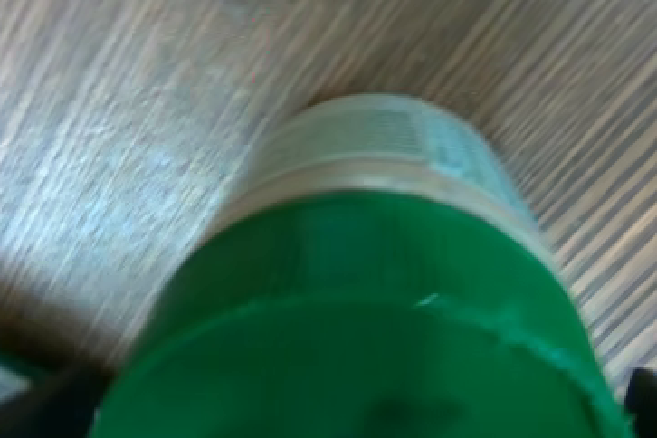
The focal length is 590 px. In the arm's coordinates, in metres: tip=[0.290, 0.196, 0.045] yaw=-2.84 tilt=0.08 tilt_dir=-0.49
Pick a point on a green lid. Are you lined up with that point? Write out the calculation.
Green lid: pixel (361, 371)
Where the gripper would land: (371, 237)
Error right in the image ≈ 0.002 m
Error up in the image ≈ 0.028 m (measured parallel to the ground, though from here the point appears below the landing spot)
Image right, in the arm's axes = (cos(yaw), sin(yaw)) = (cos(-2.84), sin(-2.84)) = (-0.955, -0.297)
Image up, in the arm's axes = (-sin(yaw), cos(yaw)) = (0.297, -0.955)
Move = error right × image right + error up × image up = 0.002 × (-0.955, -0.297) + 0.028 × (0.297, -0.955) = (0.006, -0.027) m
New position = tip + move = (0.290, 0.196) + (0.006, -0.027) = (0.296, 0.169) m
Length of the move = √(0.006² + (-0.027)²) = 0.028 m
Lined up (within 0.02 m)? 0.028 ≥ 0.02, so no
